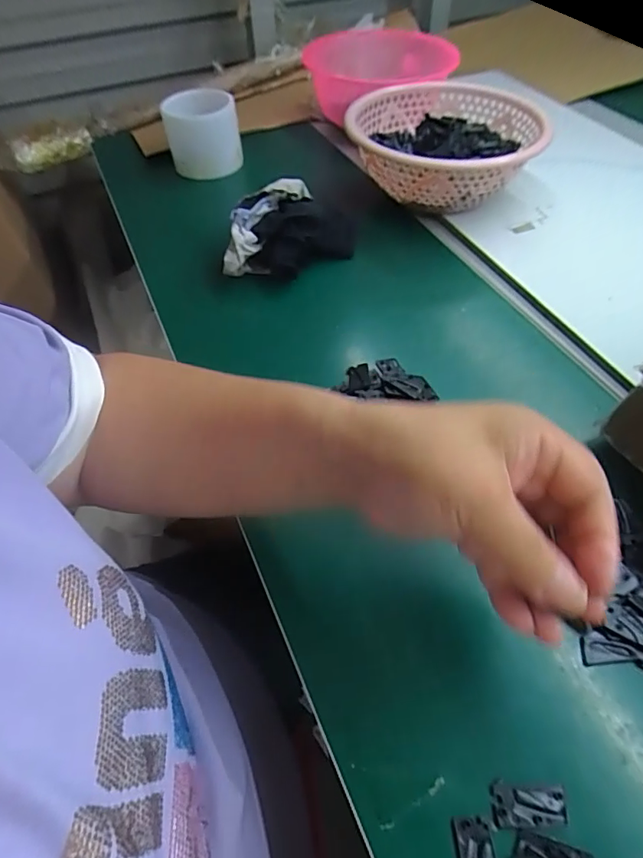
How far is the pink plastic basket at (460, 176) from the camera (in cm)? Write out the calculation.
Endpoints: (345, 131), (551, 131)
True span: about 22.8 cm
Span in pixels = 551 - 345 = 206 px
Focal length: about 490 px
Depth = focal length * true span / span in pixels = 490 * 22.8 / 206 = 54.2 cm
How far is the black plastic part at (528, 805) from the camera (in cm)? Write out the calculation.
Endpoints: (490, 805), (566, 805)
True span: about 3.6 cm
Span in pixels = 566 - 490 = 76 px
Depth = focal length * true span / span in pixels = 490 * 3.6 / 76 = 23.2 cm
